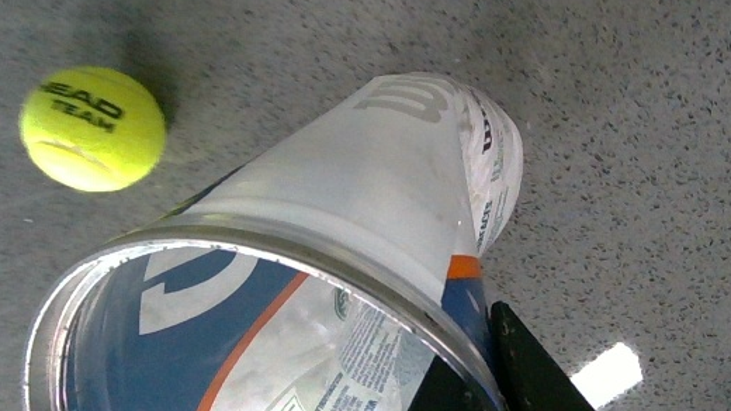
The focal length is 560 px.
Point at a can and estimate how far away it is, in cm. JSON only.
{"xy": [229, 363], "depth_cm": 12.3}
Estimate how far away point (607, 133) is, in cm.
26.7
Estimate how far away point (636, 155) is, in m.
0.267
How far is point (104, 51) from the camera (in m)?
0.321
